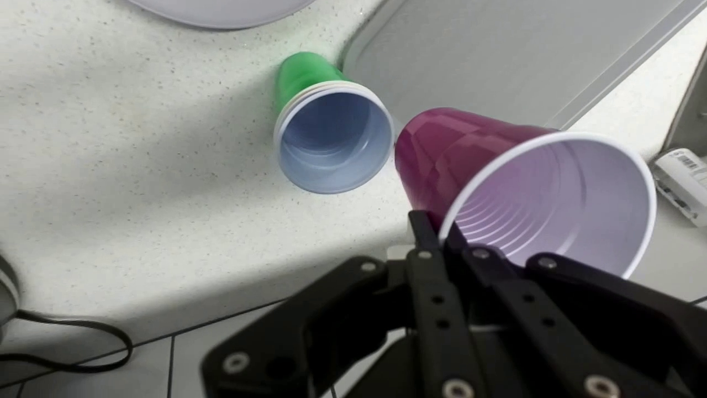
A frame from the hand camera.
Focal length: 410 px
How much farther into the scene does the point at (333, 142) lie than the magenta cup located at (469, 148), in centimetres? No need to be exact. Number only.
21
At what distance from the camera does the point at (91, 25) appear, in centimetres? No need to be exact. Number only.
33
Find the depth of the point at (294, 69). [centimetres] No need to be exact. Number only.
35
